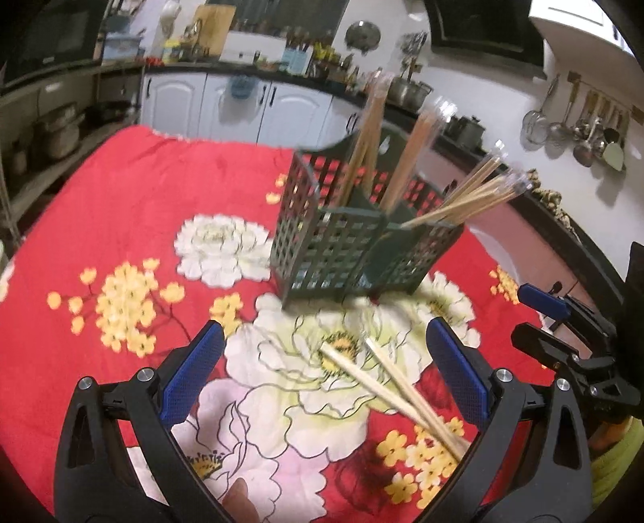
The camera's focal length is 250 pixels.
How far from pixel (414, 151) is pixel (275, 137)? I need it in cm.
158.5
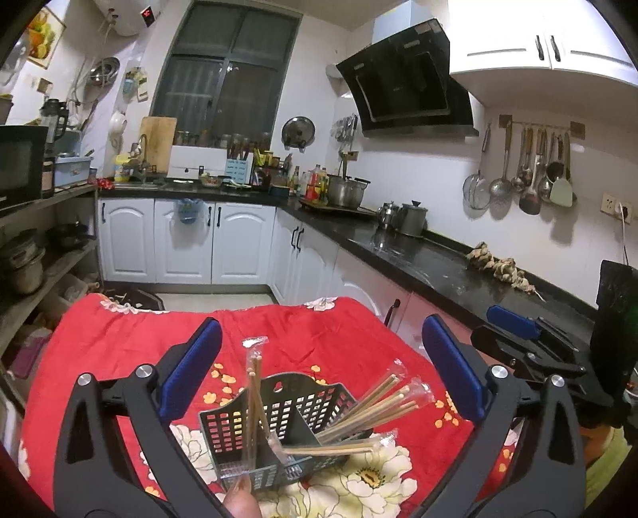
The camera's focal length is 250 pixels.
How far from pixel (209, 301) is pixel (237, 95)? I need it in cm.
177.2
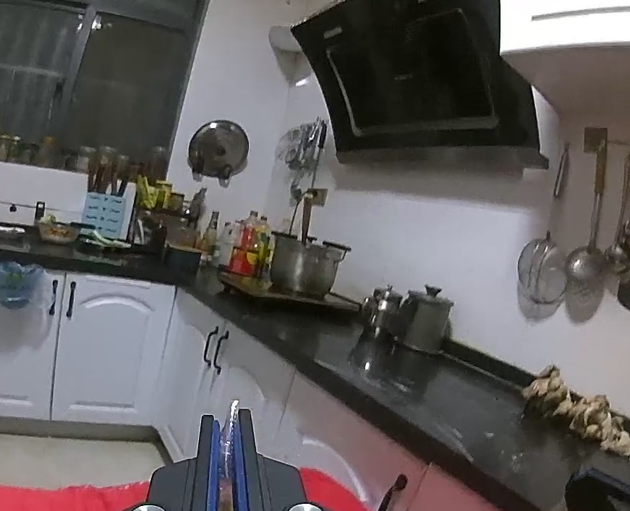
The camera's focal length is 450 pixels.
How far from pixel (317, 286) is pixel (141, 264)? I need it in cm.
66.9
